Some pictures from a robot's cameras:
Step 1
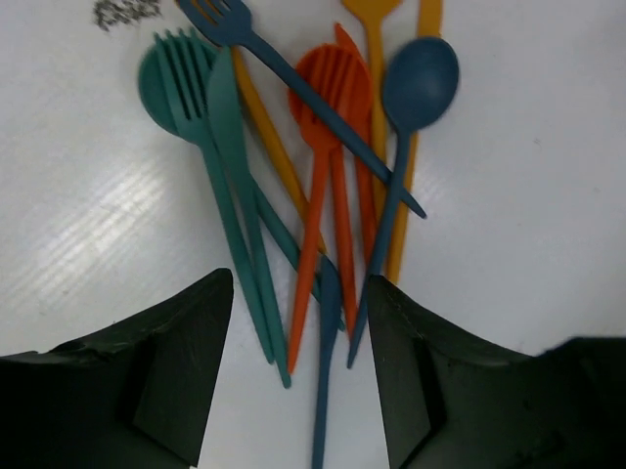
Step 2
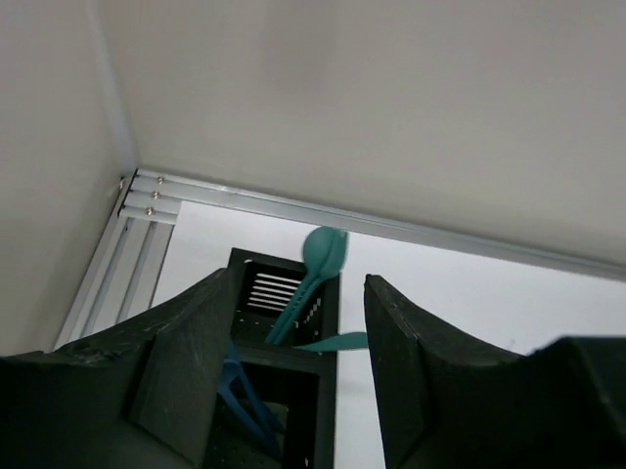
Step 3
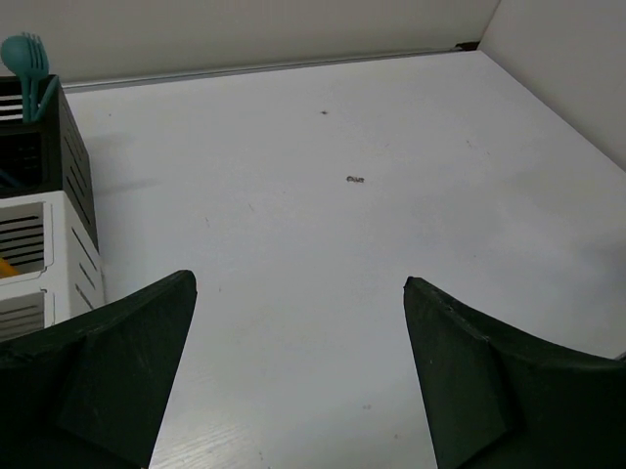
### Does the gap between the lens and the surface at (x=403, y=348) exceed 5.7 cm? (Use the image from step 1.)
yep

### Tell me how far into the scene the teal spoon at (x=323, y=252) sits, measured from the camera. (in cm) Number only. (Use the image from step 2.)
34.5

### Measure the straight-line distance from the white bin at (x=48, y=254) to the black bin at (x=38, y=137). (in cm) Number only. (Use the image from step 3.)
15.4

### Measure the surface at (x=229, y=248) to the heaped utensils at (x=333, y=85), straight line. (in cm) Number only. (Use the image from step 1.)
9.8

